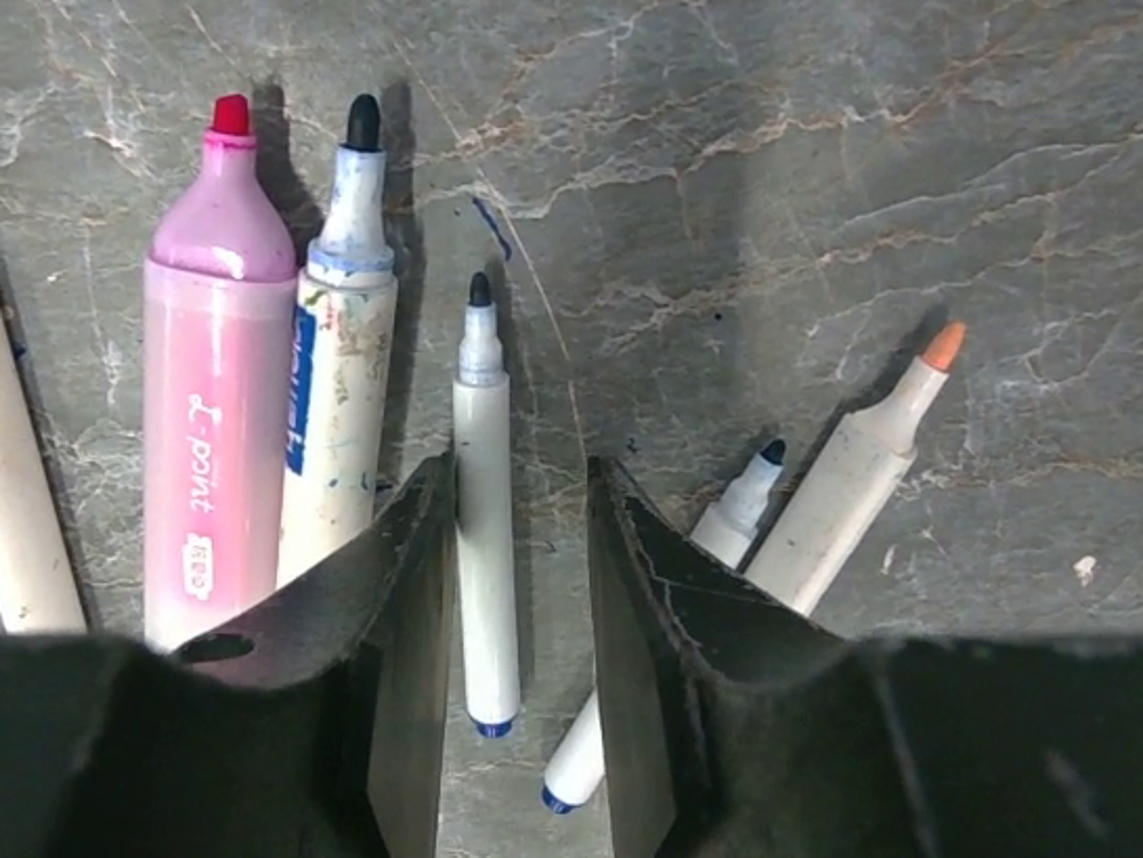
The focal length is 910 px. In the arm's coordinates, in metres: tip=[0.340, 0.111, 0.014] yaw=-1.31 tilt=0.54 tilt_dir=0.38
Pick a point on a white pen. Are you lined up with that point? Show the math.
White pen: pixel (483, 389)
Spot straight below the gripper: (523, 471)
Gap right in the picture ~ -0.006 m
Gap up in the picture ~ 0.015 m
Picture right, in the arm's axes = (cos(yaw), sin(yaw)) = (cos(-1.31), sin(-1.31)) = (0.258, -0.966)
Picture up, in the arm's axes = (-sin(yaw), cos(yaw)) = (0.966, 0.258)
Move = gap right * picture right + gap up * picture up = -0.006 * (0.258, -0.966) + 0.015 * (0.966, 0.258) = (0.013, 0.010) m
Goal = tip + move = (0.340, 0.111) + (0.013, 0.010) = (0.353, 0.121) m
Length of the move = sqrt(0.013**2 + 0.010**2) = 0.016 m
Lined up (within 0.02 m)? 0.016 < 0.02, so yes
